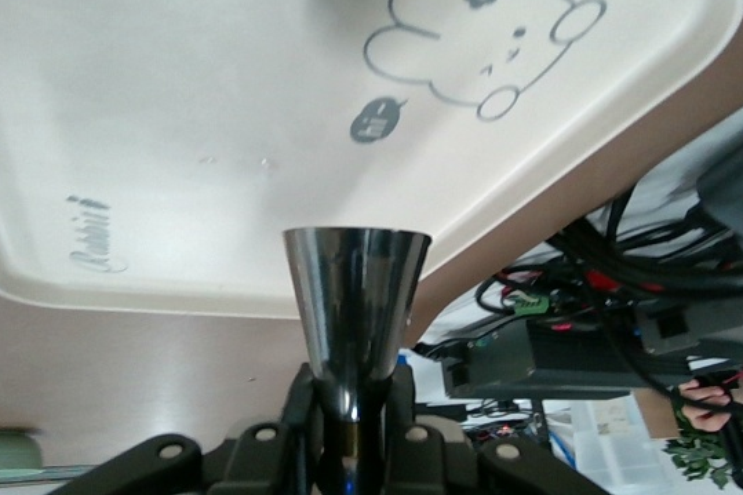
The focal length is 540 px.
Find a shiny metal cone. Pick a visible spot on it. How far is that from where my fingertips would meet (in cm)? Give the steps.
Where the fingertips would meet: pixel (354, 416), depth ≈ 16.4 cm
Shiny metal cone: pixel (353, 276), depth ≈ 13.4 cm
Ahead = object depth - fingertip depth = 13.4 - 16.4 = -3.0 cm
Right of the fingertips ≈ 0.2 cm
Down from the fingertips ≈ -4.7 cm
Straight-line distance = √(ahead² + right² + down²) = √((-3.0)² + 0.2² + (-4.7)²) = 5.6 cm
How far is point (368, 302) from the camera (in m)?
0.136
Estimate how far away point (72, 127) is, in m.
0.184
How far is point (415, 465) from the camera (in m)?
0.106
